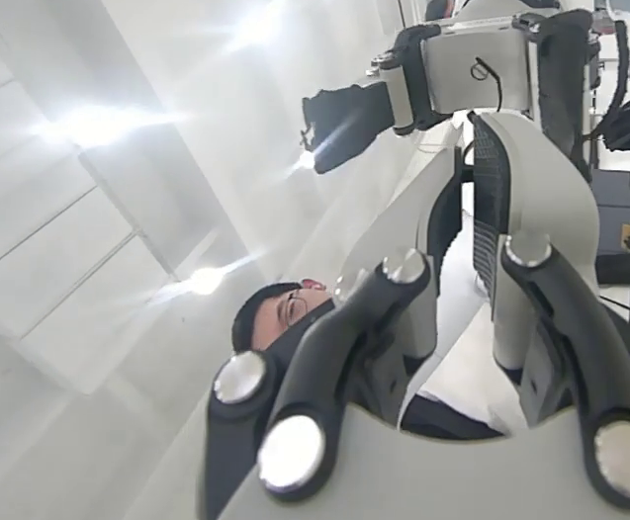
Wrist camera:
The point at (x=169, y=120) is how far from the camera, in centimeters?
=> 329.6
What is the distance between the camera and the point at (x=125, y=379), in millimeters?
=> 3477
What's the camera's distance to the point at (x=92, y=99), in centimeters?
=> 299.5
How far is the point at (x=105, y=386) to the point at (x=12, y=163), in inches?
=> 54.3
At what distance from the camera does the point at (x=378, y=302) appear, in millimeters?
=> 85
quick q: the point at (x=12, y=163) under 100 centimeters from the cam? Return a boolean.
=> false
